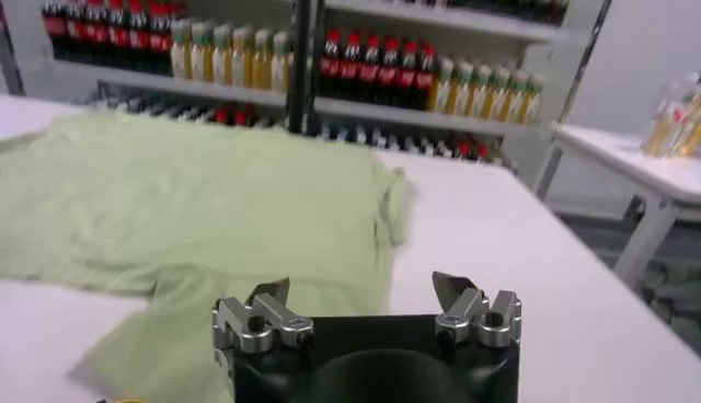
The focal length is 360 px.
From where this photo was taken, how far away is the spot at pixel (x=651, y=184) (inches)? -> About 28.4 inches
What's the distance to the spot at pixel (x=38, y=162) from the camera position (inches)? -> About 14.6 inches
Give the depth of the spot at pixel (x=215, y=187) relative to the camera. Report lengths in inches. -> About 14.8 inches
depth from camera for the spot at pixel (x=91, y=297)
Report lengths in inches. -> About 9.7 inches
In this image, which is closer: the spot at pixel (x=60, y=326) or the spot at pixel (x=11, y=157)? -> The spot at pixel (x=60, y=326)
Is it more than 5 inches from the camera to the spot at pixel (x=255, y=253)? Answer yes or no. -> Yes
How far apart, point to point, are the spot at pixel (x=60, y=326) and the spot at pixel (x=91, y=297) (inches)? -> About 1.0 inches
